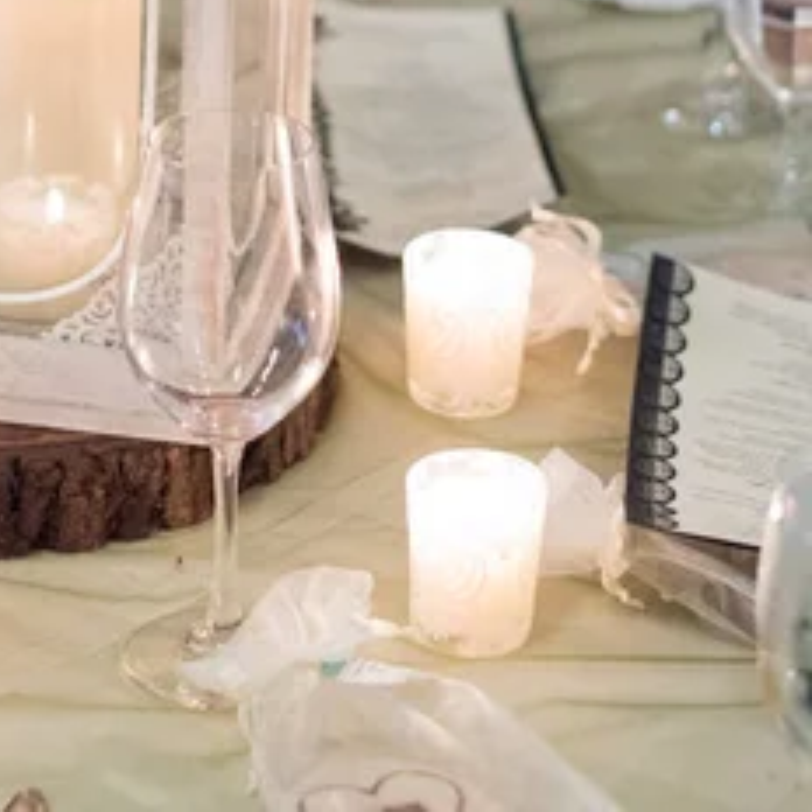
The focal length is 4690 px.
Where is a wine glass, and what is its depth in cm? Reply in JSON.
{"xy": [225, 330], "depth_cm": 164.4}
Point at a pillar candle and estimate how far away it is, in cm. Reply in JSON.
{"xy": [43, 103], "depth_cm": 182.9}
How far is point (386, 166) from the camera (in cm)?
205.9
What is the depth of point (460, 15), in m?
2.245
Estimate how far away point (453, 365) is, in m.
1.843
